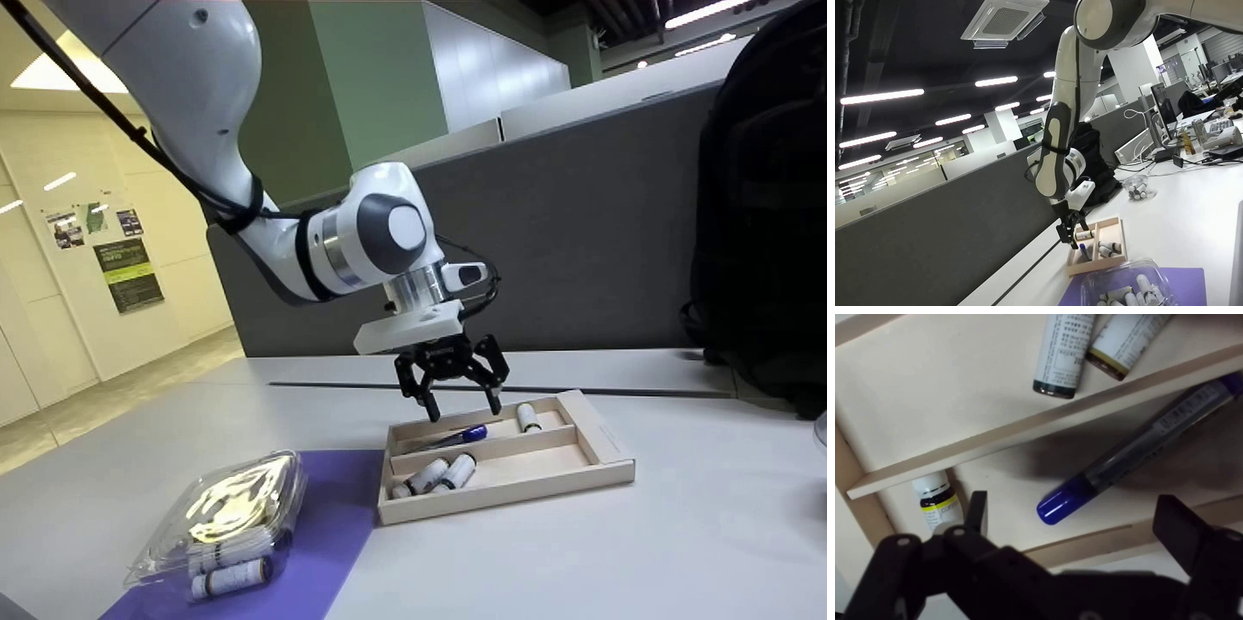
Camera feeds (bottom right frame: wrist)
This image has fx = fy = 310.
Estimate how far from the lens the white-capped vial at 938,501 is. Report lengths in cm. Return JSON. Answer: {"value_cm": 19.5}
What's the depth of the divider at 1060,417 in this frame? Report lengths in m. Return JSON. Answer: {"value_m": 0.165}
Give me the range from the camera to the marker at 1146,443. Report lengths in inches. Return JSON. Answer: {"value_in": 6.6}
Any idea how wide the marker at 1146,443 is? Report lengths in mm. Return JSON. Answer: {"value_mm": 16}
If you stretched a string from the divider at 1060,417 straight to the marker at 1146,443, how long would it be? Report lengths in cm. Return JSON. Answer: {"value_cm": 4.8}
